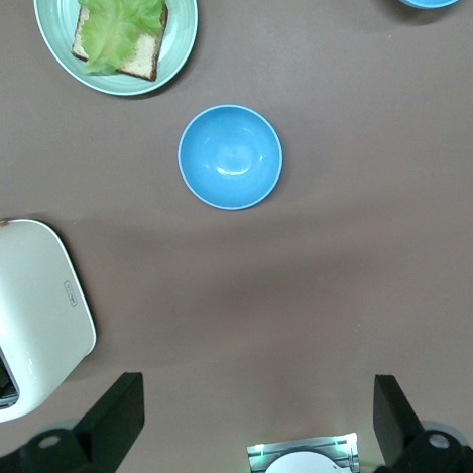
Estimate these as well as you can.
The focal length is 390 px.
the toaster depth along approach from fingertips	0.296 meters.
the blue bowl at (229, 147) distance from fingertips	0.429 meters.
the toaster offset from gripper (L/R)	Left 0.301 meters.
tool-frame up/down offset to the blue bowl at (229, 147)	Up 0.150 meters.
